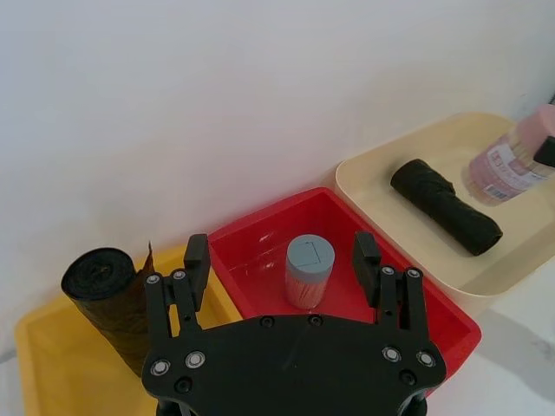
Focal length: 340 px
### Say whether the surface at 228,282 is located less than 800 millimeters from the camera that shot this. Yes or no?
yes

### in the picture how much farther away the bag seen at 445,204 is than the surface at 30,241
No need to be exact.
180 millimeters

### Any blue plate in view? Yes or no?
no

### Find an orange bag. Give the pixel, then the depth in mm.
orange bag not found

